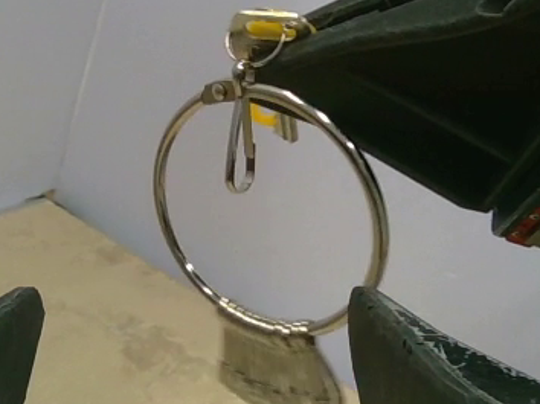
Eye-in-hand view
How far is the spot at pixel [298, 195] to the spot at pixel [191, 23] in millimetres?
267

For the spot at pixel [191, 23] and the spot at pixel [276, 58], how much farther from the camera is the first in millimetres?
606

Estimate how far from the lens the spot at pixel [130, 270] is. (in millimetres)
782

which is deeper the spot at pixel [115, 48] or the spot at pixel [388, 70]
spot at pixel [115, 48]

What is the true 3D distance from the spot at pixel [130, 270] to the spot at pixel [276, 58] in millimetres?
656

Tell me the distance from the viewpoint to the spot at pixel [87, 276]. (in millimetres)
733

